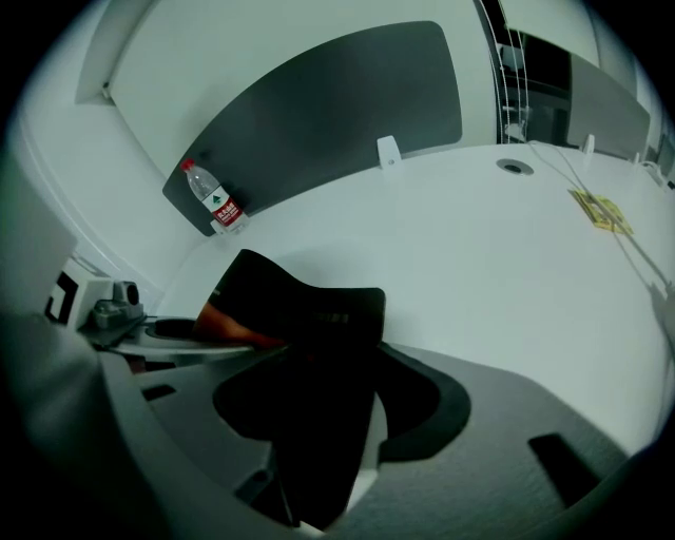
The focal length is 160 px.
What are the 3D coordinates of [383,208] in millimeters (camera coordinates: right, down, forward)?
(60, -79, 208)

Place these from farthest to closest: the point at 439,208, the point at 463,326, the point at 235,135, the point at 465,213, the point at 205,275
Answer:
the point at 205,275 > the point at 235,135 > the point at 439,208 > the point at 465,213 > the point at 463,326

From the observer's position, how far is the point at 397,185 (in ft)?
0.759

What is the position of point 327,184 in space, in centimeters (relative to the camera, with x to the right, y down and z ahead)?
(-2.8, -18.7, 33.9)

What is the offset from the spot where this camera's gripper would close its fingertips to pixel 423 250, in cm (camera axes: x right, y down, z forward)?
(9.0, -6.8, 3.9)

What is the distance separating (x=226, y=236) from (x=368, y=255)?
466 mm

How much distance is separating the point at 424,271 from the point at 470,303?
1.87 inches

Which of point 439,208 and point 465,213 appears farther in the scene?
point 439,208

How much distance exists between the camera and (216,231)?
450 millimetres

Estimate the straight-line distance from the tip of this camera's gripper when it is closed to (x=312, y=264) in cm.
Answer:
11.0

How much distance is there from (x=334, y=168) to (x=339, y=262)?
242mm

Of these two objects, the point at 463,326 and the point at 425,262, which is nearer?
the point at 463,326

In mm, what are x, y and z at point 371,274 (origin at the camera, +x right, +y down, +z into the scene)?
(32, 9, 154)

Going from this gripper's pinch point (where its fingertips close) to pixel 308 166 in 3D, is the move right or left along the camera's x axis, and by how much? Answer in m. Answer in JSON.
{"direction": "left", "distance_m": 0.060}

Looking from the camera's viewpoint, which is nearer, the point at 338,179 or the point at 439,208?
the point at 439,208

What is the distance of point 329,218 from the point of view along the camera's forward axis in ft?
0.803

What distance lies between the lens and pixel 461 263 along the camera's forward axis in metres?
0.122

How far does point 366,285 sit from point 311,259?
8.6cm

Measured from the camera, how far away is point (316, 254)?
8.07 inches

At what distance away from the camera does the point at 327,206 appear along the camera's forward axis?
0.273m

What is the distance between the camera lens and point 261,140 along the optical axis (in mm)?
257

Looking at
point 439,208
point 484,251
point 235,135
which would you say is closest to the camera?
point 484,251

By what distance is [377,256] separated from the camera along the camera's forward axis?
0.164m

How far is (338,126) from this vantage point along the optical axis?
0.778ft

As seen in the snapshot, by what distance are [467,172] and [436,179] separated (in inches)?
2.28

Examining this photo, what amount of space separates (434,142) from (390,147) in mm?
89
